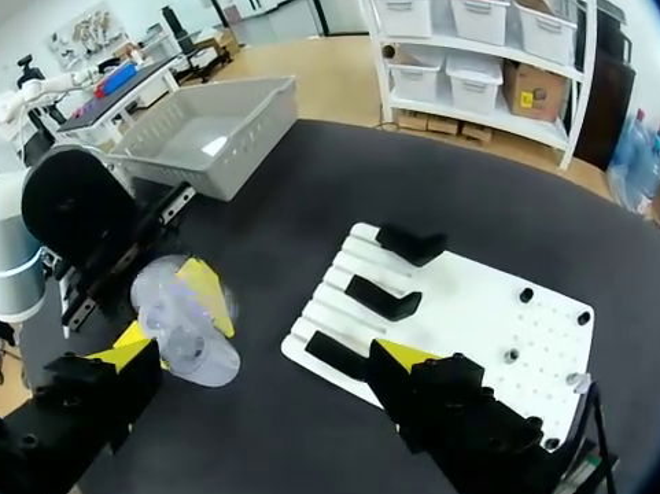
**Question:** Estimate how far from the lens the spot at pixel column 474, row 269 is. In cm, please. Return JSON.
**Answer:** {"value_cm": 26.0}

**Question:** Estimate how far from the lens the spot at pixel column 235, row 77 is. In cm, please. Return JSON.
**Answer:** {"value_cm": 268.9}

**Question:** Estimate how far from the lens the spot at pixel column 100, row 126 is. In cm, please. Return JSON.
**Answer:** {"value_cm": 107.0}

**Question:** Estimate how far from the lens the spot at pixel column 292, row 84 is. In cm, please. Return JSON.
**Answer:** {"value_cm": 42.4}

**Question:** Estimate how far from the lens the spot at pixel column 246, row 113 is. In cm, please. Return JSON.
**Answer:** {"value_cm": 51.5}

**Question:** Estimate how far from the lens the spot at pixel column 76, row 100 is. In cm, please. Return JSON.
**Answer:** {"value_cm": 229.1}

